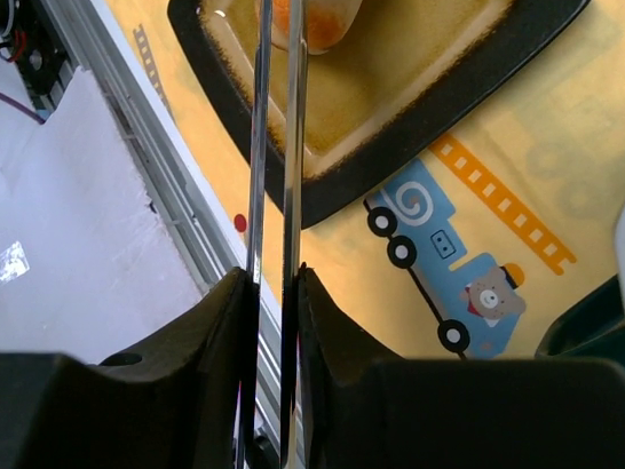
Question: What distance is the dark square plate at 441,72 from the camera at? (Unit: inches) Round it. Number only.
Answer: 9

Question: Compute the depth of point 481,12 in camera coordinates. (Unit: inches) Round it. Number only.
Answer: 8

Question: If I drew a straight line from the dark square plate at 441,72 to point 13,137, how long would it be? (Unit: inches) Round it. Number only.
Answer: 21

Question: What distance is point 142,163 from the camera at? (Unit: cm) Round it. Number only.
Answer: 40

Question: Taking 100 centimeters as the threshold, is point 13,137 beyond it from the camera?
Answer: No

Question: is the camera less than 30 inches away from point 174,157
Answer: Yes

